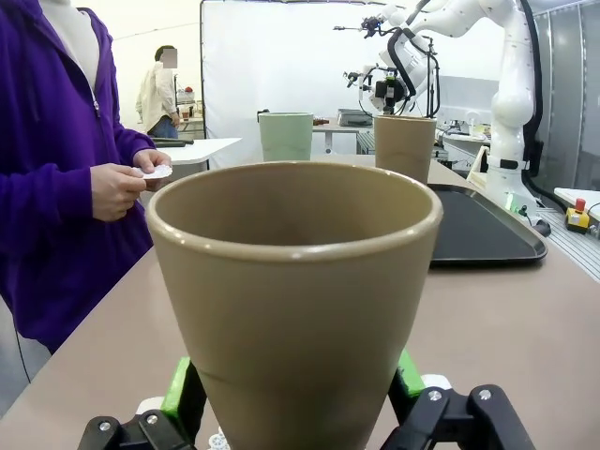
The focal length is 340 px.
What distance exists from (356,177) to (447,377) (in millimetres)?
179

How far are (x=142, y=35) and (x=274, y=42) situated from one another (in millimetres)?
1742

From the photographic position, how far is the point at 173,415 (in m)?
0.086

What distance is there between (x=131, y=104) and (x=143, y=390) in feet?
13.740

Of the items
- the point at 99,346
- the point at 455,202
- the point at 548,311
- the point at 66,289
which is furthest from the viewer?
the point at 455,202

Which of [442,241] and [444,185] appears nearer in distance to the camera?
[442,241]

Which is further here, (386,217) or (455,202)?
(455,202)

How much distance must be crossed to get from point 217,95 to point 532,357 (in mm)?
3103

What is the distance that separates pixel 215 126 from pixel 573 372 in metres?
3.118

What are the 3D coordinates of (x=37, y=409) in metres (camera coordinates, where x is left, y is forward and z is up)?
(0.177, 0.163, -0.122)

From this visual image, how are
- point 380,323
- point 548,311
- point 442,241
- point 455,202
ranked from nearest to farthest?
point 380,323 < point 548,311 < point 442,241 < point 455,202

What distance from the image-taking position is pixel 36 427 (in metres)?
0.148

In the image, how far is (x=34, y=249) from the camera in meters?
0.404

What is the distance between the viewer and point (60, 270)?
1.455 feet

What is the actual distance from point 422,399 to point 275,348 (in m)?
0.052

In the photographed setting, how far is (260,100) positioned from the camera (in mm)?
3034

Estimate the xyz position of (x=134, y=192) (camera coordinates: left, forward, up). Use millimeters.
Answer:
(238, 467, 59)

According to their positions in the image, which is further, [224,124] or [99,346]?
[224,124]

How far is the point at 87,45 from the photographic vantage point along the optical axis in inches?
18.26

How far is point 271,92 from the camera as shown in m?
3.029

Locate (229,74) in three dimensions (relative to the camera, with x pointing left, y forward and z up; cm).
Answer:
(59.0, 283.4, 143.3)

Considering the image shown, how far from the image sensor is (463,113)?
2.148 metres

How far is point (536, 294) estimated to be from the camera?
291mm
